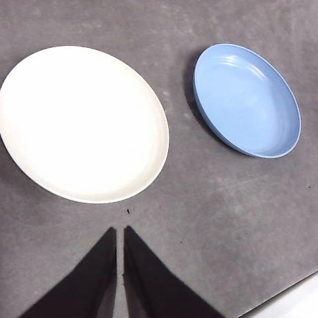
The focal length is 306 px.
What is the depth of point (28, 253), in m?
0.299
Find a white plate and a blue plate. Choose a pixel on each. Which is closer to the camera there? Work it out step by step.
White plate: pixel (82, 123), depth: about 37.1 cm
Blue plate: pixel (248, 100), depth: about 49.9 cm
Compare the depths: 37.1 < 49.9
Closer to the camera: white plate
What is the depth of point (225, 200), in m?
0.413
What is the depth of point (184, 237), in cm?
37.0
